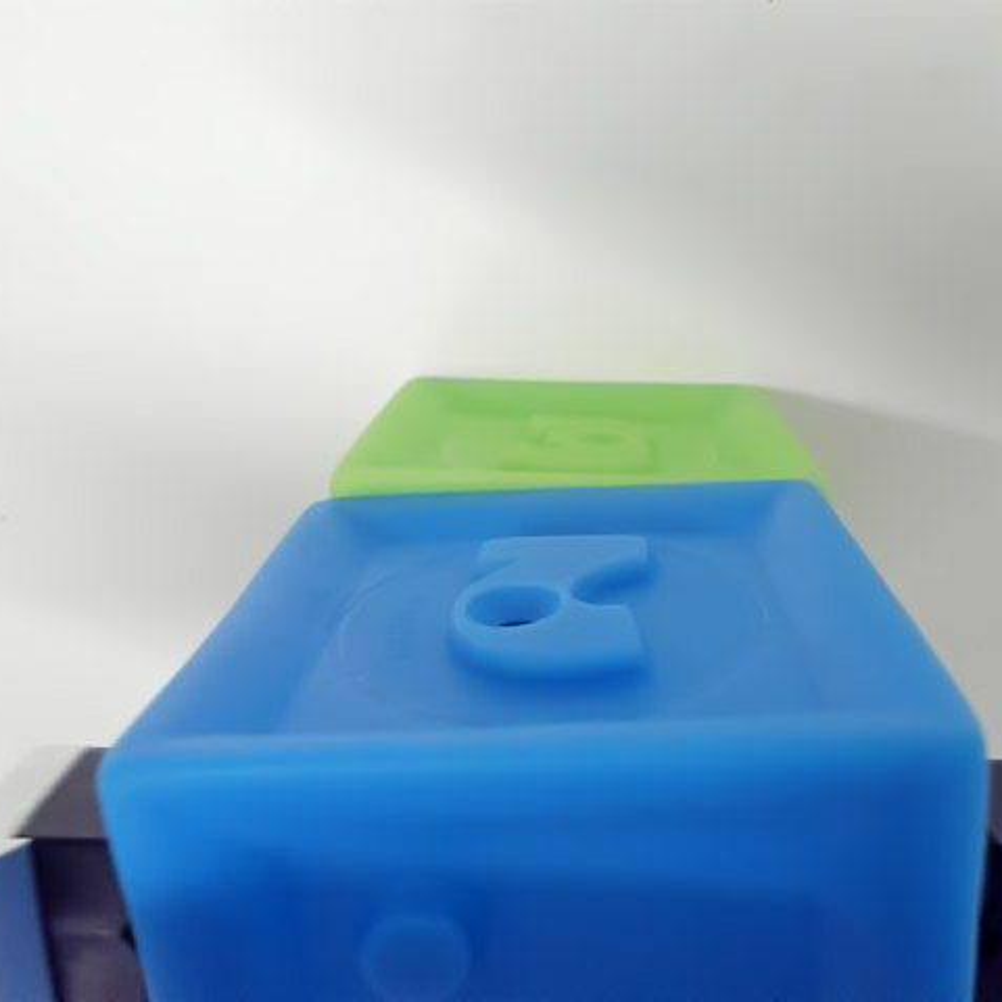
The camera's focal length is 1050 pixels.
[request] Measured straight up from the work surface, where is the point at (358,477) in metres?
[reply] It's 0.048 m up.
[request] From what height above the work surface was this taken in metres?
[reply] The camera is at 0.163 m.
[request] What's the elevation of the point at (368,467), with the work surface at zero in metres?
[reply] Its height is 0.046 m.
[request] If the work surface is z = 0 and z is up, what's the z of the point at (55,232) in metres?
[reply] It's 0.000 m up.
